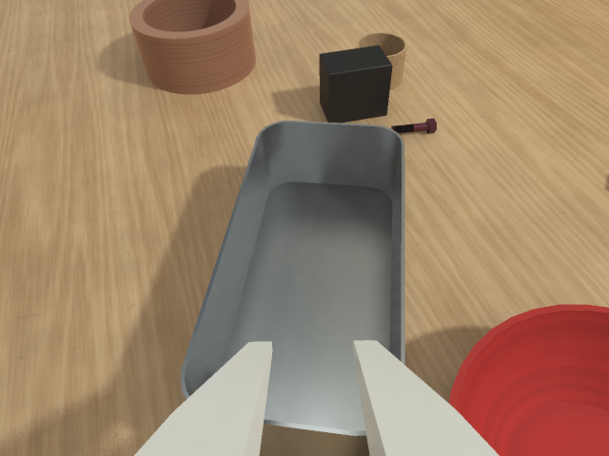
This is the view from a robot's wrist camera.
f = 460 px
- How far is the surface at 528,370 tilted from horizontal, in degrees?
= 46
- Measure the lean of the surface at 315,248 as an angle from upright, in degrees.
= 90
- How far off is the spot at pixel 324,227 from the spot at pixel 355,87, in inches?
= 4
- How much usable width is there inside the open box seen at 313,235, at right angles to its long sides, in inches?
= 3
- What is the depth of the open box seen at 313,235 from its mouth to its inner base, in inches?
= 2
